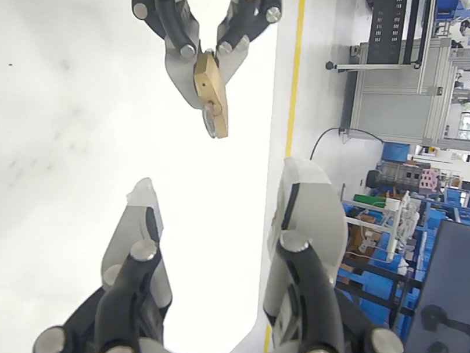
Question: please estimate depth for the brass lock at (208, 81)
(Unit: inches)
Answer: 6.5 in from the camera.

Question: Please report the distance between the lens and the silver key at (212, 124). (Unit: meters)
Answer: Approximately 0.190 m.

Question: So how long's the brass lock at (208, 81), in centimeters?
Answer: It's about 5.7 cm long.

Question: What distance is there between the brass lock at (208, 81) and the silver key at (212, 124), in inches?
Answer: Somewhere around 1.3 in.

